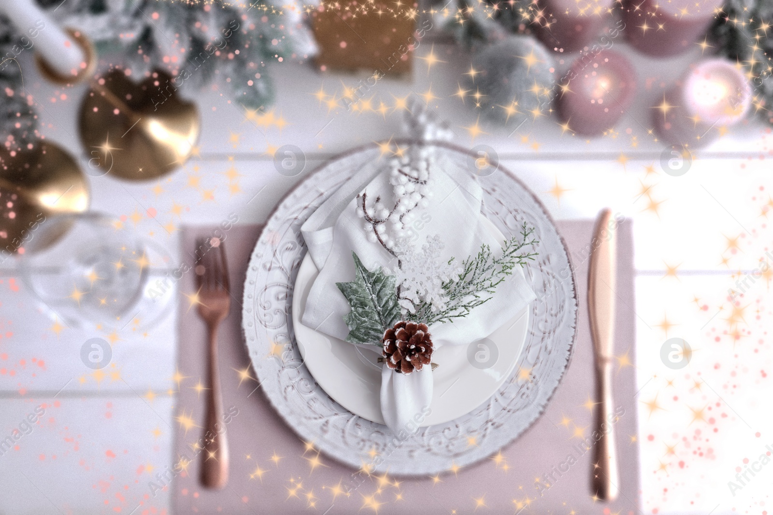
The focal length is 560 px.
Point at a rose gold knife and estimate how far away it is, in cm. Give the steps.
Pixel: (604, 352)
Edges: (601, 211), (606, 500)
Size in the image = sqrt((606 - 601)**2 + (500 - 211)**2) = 289 px
True size ~ 23.4 cm
Distance from the camera = focal length * true size / size in the image = 560 * 23.4 / 289 = 45.3 cm
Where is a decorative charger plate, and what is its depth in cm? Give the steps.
Pixel: (372, 435)
Edges: (242, 326), (574, 337)
Size in the image = sqrt((574 - 242)**2 + (337 - 326)**2) = 332 px
True size ~ 25.7 cm
Distance from the camera = focal length * true size / size in the image = 560 * 25.7 / 332 = 43.3 cm
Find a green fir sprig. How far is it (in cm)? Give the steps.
Pixel: (479, 279)
Edges: (424, 323), (533, 236)
Size in the image = sqrt((533 - 424)**2 + (323 - 236)**2) = 139 px
True size ~ 10.2 cm
Distance from the camera = focal length * true size / size in the image = 560 * 10.2 / 139 = 41.1 cm
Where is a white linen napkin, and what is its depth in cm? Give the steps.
Pixel: (431, 222)
Edges: (384, 162), (412, 426)
Size in the image = sqrt((412 - 384)**2 + (426 - 162)**2) = 265 px
True size ~ 20.2 cm
Distance from the camera = focal length * true size / size in the image = 560 * 20.2 / 265 = 42.7 cm
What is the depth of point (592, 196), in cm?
47.9
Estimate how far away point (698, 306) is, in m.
0.48
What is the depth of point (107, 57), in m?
0.48
